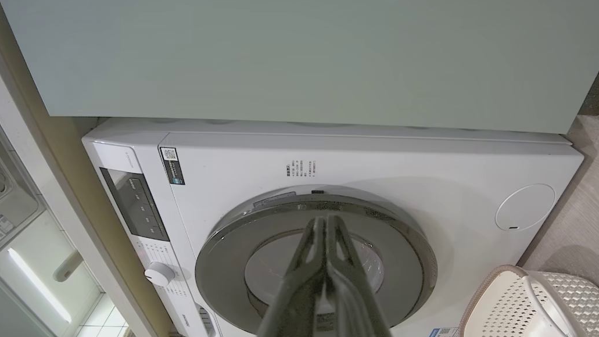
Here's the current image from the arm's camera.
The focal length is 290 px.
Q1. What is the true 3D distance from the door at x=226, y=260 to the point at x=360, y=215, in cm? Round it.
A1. 27cm.

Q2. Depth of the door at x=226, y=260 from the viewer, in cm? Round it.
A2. 54cm.

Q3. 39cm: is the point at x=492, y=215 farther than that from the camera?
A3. Yes.

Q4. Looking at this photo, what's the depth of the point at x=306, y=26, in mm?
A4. 352mm.

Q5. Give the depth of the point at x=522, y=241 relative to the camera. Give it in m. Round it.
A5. 0.54m.

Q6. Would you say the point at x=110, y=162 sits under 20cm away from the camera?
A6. No.

